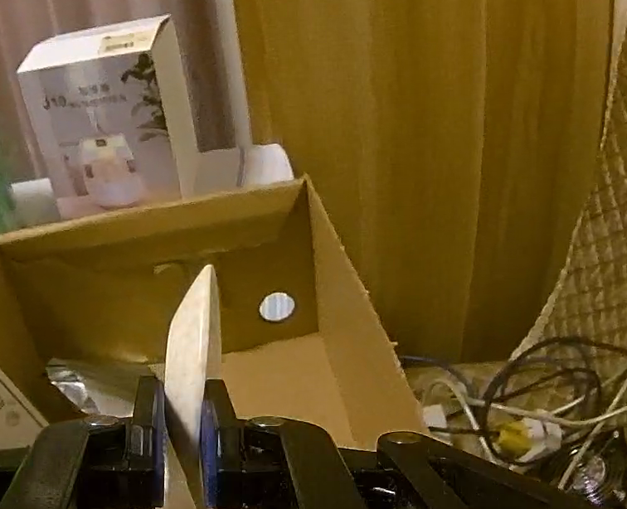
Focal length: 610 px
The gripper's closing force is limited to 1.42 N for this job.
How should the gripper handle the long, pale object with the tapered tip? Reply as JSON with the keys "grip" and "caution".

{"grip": "Hold it firmly between the two jaws, pressing on its flat sides", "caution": "Keep the tapered tip from hitting the cardboard walls"}

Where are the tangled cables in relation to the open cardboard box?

The tangled cables are to the right of the open cardboard box.

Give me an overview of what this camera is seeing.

A black gripper holds a pale, tapered object in front of an open cardboard box with a shiny silver item inside. A white printed product box stands behind it, with curtains in the background. Some cables and a quilted-looking fabric are on the right.

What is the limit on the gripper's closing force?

The gripper's closing force is limited to 1.42 N.

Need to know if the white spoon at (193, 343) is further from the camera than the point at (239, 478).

Yes.

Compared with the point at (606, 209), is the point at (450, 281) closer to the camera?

No.

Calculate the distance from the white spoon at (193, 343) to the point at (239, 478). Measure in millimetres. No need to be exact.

48 mm.

